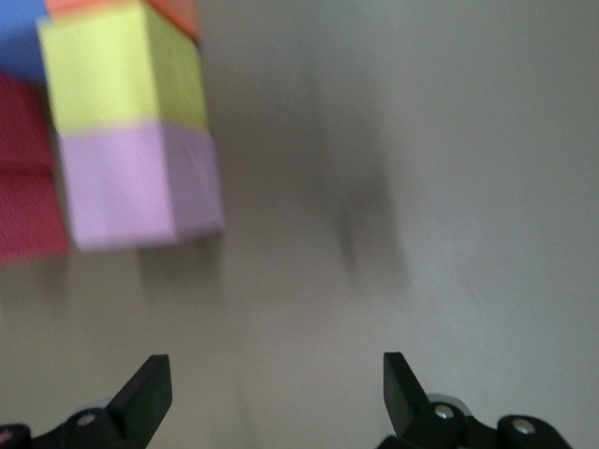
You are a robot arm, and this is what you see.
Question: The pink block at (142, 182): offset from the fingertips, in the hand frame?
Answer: left 0.064 m, up 0.079 m, forward 0.017 m

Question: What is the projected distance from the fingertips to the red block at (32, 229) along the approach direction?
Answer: 0.089 m

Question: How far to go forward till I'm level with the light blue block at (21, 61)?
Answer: 0.091 m

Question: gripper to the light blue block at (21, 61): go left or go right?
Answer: left

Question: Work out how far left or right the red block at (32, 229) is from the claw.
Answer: left 0.172 m

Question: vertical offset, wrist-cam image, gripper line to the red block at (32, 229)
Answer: up 0.047 m

